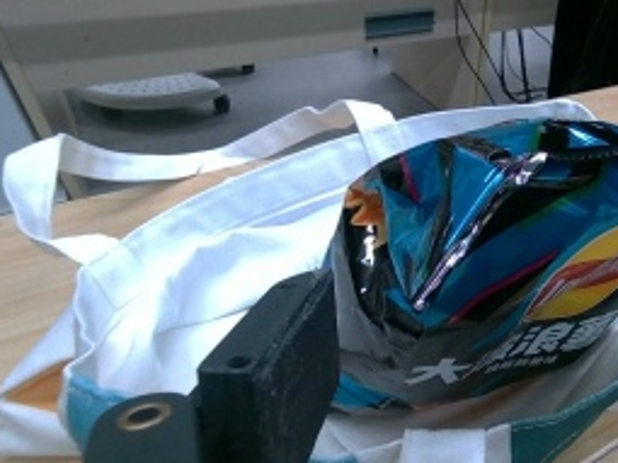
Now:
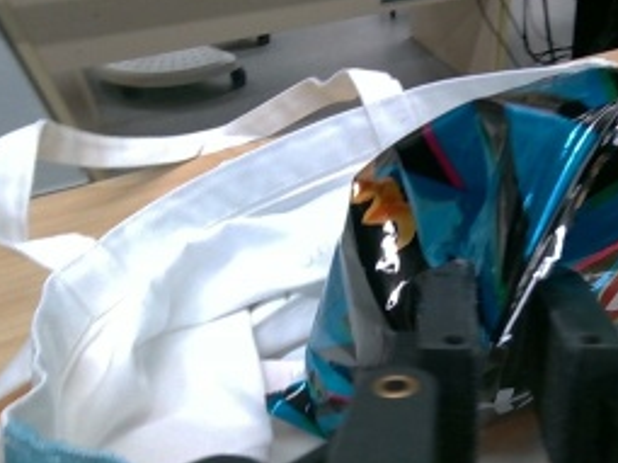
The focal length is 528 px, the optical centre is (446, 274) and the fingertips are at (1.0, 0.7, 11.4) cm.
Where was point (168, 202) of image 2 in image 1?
[181, 210]
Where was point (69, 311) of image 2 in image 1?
[96, 300]
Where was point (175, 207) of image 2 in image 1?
[187, 215]
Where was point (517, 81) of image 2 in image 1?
[496, 116]
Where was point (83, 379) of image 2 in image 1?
[109, 359]
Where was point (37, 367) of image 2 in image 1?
[85, 338]
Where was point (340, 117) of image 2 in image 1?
[339, 141]
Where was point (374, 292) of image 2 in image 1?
[354, 281]
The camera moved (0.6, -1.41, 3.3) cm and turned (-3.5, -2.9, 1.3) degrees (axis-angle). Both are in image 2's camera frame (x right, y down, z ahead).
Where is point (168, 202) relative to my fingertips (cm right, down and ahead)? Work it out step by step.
In image 1: (181, 210)
Lens distortion: small
With the camera's turn undone = (181, 210) rotated by (3.5, 2.9, -1.3) degrees = (210, 185)
Disparity in x = 210 - 168 = 42 px
Pixels from centre = 210 - 446 = -236 px
Depth = (focal length * move right - pixels from centre * move ahead) / disparity = (528 * 0.6 - (-236) * 3.3) / 42 = (316.8 - (-778.8)) / 42 = 1095.6 / 42 = 26.1 cm
Right of the camera = (x - centre x) * depth / focal length = (168 - 446) * 26.1 / 528 = -13.7 cm
Down from the camera = (y - centre y) * depth / focal length = (202 - 274) * 26.1 / 528 = -3.6 cm
Offset = (right, down, depth) - fingertips = (-13.7, -3.6, 26.1) - (1.0, 0.7, 11.4) = (-14.7, -4.3, 14.7) cm
Would closing now pinch that exact spot? no
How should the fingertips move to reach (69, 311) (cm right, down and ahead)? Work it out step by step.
In image 1: (96, 300)
Lens distortion: small
With the camera's turn undone = (96, 300) rotated by (3.5, 2.9, -1.3) degrees = (134, 275)
Disparity in x = 134 - 69 = 65 px
Pixels from centre = 134 - 446 = -312 px
Depth = (focal length * move right - pixels from centre * move ahead) / disparity = (528 * 0.6 - (-312) * 3.3) / 65 = (316.8 - (-1029.6)) / 65 = 1346.4 / 65 = 20.7 cm
Right of the camera ≈ -14.9 cm
Down from the camera ≈ 1.5 cm
Offset = (right, down, depth) - fingertips = (-14.9, 1.5, 20.7) - (1.0, 0.7, 11.4) = (-15.9, 0.8, 9.3) cm
Would closing now pinch that exact spot? no
